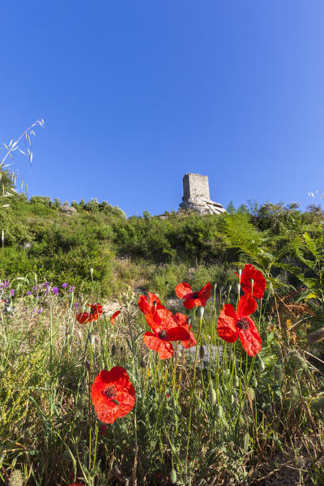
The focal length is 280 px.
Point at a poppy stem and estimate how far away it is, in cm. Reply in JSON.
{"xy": [192, 397], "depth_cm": 39.3}
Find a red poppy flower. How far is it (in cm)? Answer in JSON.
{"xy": [240, 324], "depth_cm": 40.9}
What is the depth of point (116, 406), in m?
0.354
